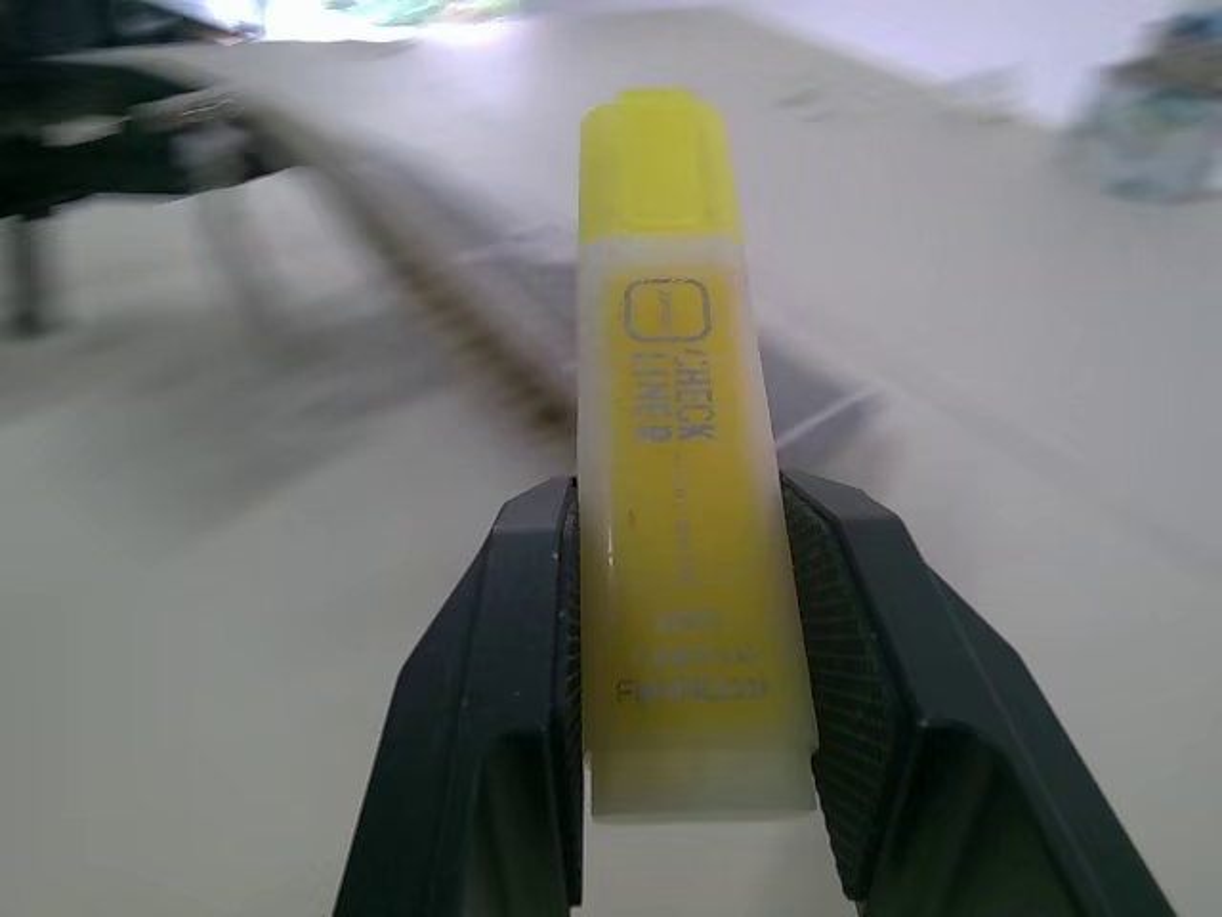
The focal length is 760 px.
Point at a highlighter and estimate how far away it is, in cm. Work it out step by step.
Position in the image: (674, 421)
Opposite edges: (578, 457), (774, 451)
Span in the image = sqrt((774 - 578)^2 + (457 - 451)^2) = 196 px
Real span: about 2.3 cm
Depth = focal length * real span / span in the image = 760 * 2.3 / 196 = 8.9 cm
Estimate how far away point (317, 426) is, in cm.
24.6
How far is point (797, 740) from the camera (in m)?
0.074
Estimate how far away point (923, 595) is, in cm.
6.7
